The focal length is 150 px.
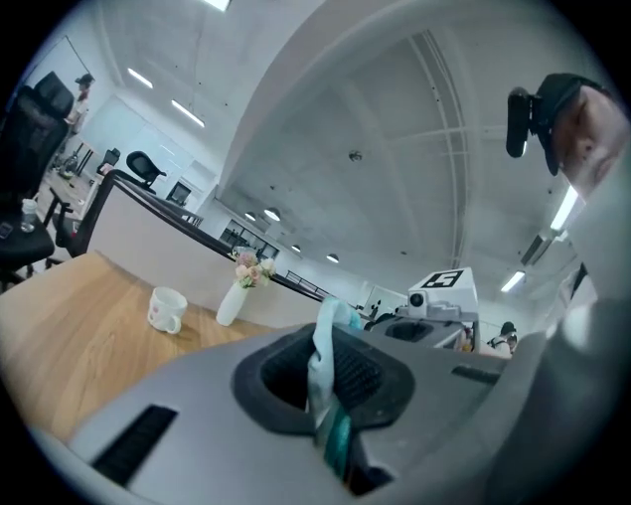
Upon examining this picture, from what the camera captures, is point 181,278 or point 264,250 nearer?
point 181,278

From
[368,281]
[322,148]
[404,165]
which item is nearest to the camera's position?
[404,165]

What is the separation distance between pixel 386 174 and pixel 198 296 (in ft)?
10.80

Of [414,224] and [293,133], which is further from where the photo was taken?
[414,224]

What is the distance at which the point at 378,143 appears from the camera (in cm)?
210.9

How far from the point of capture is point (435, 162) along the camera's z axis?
5.965 ft

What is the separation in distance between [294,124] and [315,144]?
0.58 metres

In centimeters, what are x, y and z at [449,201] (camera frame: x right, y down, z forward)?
(258.8, -98.8, 223.6)

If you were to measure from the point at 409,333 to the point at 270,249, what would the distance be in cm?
693.5

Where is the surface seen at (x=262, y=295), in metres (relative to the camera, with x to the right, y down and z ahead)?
(-0.246, 0.203, 0.667)

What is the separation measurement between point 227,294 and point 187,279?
16.4cm

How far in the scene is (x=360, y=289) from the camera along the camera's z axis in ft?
20.09

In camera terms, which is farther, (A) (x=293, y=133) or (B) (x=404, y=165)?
(A) (x=293, y=133)

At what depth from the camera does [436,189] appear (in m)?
2.22

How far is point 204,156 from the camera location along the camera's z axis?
130.06 inches

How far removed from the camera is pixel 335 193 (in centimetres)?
387.1

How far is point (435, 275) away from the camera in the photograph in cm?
18.6

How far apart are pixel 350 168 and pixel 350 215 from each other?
1700mm

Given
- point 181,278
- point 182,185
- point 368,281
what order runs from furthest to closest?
point 368,281 → point 182,185 → point 181,278

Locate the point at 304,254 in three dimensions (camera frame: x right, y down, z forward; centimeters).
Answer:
(-51.4, 11.7, 701.7)

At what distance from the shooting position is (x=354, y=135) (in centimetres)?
218.1

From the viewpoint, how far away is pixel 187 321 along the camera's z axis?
0.36m

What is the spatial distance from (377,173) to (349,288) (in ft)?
15.46
